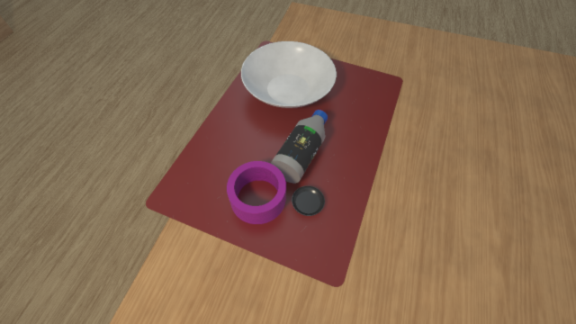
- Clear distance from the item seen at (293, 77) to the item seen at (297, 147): 0.7 inches
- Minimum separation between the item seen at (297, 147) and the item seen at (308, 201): 0.4 inches
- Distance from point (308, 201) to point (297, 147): 3.9 inches
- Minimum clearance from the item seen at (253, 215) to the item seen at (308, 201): 0.4 inches
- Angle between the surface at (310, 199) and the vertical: 90 degrees
